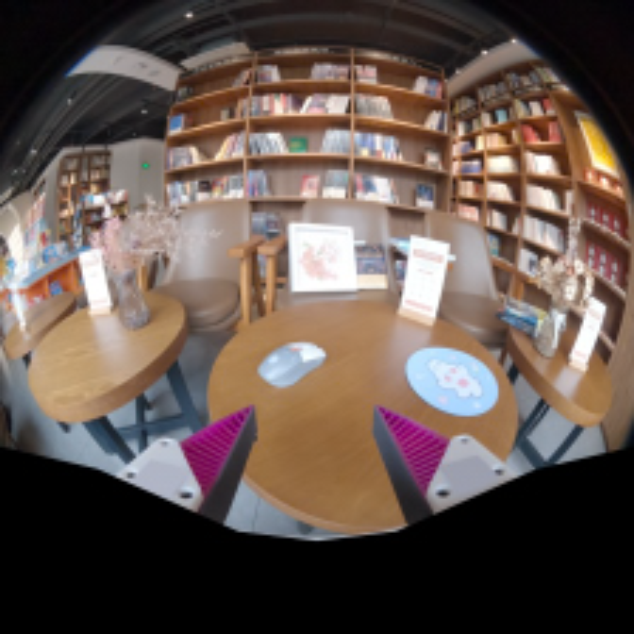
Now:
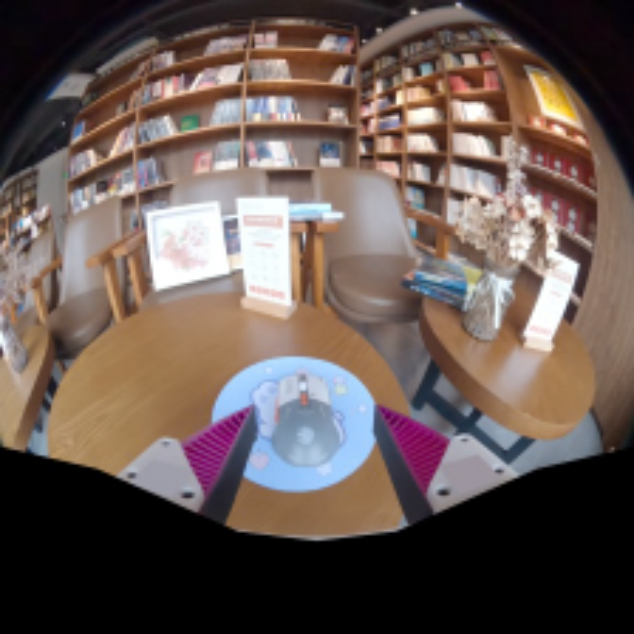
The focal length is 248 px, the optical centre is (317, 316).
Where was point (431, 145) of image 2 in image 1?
[508, 194]
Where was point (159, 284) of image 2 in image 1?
[296, 287]
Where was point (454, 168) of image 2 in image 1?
[527, 219]
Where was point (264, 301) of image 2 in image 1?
[415, 312]
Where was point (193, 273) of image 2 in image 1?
[326, 284]
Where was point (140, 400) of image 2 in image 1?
[341, 362]
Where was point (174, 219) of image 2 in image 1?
[313, 234]
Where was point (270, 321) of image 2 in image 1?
[420, 325]
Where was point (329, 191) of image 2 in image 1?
[436, 233]
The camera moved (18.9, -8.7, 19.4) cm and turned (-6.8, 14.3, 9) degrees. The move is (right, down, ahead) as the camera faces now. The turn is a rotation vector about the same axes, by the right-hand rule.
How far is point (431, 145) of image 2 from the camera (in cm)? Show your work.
Match in image 1: (508, 194)
Lens distortion: too large to triangulate
Estimated depth ≈ 192.8 cm
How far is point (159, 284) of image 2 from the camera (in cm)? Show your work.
Match in image 1: (296, 287)
Lens distortion: too large to triangulate
Estimated depth ≈ 71.7 cm
